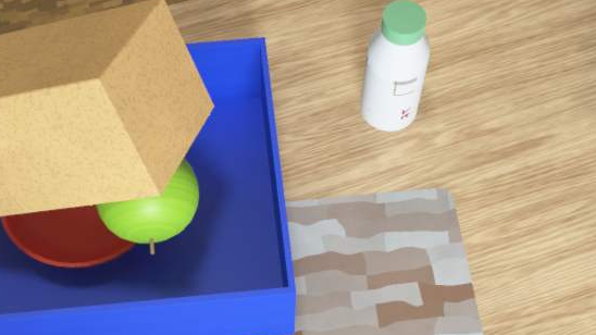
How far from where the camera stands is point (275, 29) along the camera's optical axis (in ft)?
2.677

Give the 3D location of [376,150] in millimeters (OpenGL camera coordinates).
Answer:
(60, 13, -760)

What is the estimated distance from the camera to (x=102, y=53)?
0.562 metres

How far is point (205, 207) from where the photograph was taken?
2.391ft

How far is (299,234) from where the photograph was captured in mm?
723

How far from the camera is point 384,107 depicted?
742 mm

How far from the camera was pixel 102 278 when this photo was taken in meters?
0.699

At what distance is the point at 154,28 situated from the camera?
0.592m

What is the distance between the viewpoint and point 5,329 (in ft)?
2.028

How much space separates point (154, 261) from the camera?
70.6 cm
